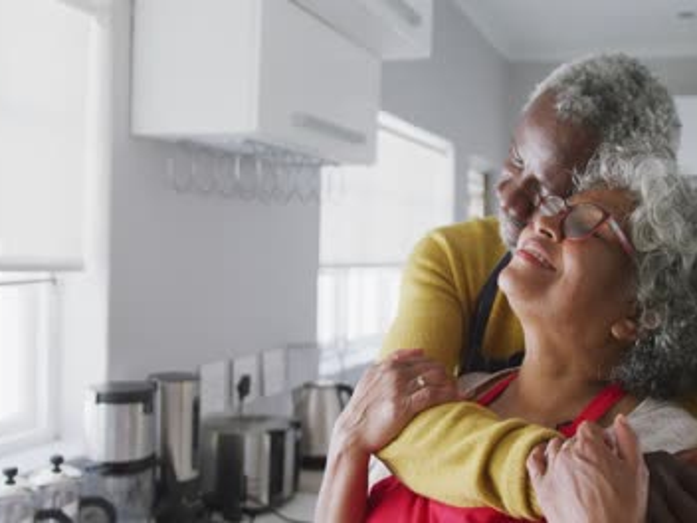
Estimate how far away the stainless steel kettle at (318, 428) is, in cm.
252.5
